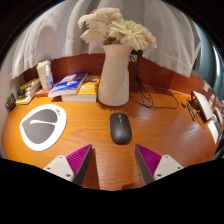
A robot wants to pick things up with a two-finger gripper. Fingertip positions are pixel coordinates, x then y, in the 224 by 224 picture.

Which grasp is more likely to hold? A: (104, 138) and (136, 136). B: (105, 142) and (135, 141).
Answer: A

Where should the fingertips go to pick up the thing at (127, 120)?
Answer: [[105, 128], [132, 128]]

